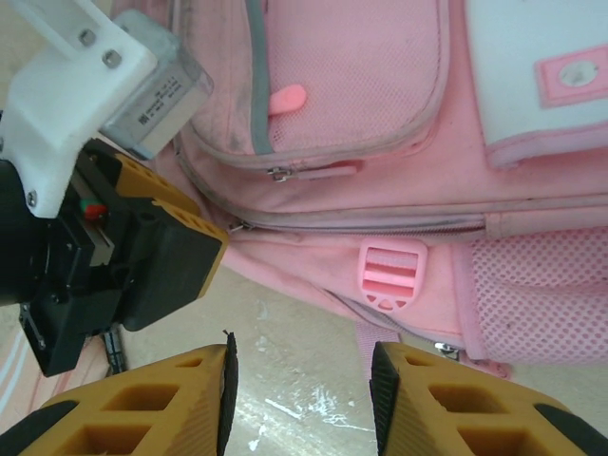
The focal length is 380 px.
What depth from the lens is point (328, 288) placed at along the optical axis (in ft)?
0.69

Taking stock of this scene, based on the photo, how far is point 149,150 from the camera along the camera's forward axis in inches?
5.79

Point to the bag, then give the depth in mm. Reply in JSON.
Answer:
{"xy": [380, 143], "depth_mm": 175}

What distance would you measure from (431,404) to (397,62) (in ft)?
0.53

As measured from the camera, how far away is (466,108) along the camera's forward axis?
16.9cm

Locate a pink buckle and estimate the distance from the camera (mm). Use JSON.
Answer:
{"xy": [389, 270], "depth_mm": 187}

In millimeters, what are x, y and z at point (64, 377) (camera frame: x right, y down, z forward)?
(-181, 115, 282)

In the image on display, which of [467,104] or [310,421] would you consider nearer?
[467,104]

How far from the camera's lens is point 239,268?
0.25m

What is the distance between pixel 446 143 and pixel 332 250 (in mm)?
78

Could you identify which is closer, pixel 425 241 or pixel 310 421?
pixel 425 241

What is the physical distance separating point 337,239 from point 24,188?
13.7cm

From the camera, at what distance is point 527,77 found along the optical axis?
0.521 feet

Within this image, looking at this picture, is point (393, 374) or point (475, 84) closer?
point (393, 374)

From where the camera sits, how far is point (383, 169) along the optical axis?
18.2cm

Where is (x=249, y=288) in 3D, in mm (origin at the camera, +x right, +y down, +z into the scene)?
(-37, 45, 268)

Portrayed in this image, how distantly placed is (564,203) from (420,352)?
119mm

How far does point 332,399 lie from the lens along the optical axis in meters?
0.23

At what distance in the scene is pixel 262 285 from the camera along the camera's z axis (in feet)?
0.87
